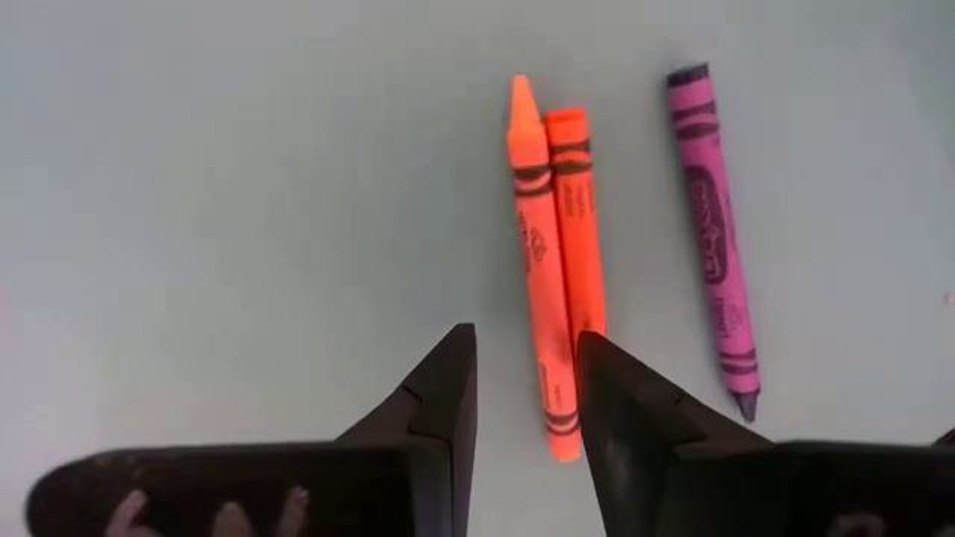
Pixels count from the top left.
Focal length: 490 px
- In the photo, does the purple crayon appear to the left of the hand? Return JSON.
- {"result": false}
- Along the tool's pointing axis, how far past the tip is the purple crayon (centimetres)? Return JSON.
- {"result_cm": 0.6}
